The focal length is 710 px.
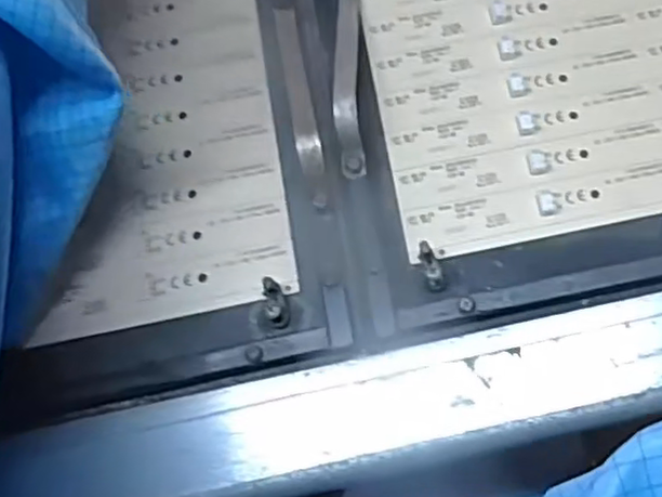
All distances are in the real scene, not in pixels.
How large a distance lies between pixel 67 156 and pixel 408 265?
0.140 metres

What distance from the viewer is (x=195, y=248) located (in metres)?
0.337

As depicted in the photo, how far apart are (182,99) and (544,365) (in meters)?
0.211

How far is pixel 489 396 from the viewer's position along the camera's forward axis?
28.4 centimetres

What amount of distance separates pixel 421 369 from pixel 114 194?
0.163 metres

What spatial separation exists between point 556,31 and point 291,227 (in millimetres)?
159

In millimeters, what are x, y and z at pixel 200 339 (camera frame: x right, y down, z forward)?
(-53, 40, 325)

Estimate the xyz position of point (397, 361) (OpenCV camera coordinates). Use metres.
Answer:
(0.030, 0.048, 0.299)

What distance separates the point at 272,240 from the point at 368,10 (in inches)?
4.86

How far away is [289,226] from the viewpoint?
1.091 feet

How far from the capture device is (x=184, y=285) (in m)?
0.334

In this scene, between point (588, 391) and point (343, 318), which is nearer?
point (588, 391)

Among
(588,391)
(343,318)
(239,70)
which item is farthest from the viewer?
(239,70)

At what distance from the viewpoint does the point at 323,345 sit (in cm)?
30.5

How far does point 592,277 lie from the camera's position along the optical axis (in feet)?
0.961

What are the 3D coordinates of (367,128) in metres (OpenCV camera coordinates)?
(0.020, -0.056, 0.337)

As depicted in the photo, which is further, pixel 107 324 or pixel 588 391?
pixel 107 324

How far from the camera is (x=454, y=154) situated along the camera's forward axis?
32.6cm

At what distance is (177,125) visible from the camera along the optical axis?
13.96 inches

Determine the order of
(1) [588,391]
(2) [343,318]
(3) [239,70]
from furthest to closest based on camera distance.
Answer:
(3) [239,70]
(2) [343,318]
(1) [588,391]

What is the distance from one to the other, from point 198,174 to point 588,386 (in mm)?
200

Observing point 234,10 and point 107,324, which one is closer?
point 107,324

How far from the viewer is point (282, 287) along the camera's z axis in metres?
0.323
